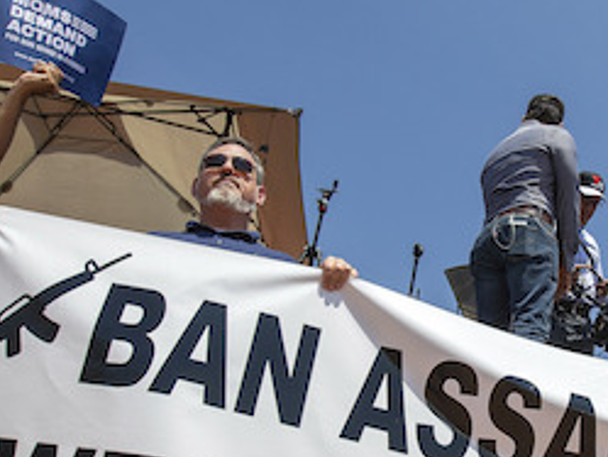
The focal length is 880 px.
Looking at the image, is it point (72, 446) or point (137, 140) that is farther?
point (137, 140)

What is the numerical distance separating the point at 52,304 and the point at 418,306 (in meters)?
1.16

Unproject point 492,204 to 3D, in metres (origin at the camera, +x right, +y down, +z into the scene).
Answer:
(1.04, -0.13, 4.81)

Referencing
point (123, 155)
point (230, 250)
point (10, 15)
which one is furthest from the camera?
point (123, 155)

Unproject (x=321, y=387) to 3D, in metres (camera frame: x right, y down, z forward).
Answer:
(0.06, 0.51, 2.76)

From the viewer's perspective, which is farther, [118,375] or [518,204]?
[518,204]

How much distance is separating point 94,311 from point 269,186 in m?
6.75

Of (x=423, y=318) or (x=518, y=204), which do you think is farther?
(x=518, y=204)

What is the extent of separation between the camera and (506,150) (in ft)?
15.9

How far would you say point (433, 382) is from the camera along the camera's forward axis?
9.31 feet

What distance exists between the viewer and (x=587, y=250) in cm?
652

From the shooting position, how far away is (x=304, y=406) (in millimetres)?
2710

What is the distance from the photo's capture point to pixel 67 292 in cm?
281

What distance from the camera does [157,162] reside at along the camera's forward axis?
914 centimetres

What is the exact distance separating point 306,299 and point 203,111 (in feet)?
19.1

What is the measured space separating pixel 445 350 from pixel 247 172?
3.47ft

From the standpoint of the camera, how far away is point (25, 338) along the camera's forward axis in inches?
107

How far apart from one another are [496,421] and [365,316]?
56 centimetres

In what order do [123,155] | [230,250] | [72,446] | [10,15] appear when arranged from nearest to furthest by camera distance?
[72,446] → [230,250] → [10,15] → [123,155]

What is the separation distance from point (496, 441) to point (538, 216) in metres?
2.00

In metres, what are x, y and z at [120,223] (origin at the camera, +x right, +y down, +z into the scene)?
(-1.74, 0.00, 9.00)

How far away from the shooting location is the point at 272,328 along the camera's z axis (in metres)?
2.84

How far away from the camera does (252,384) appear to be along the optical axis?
272 centimetres
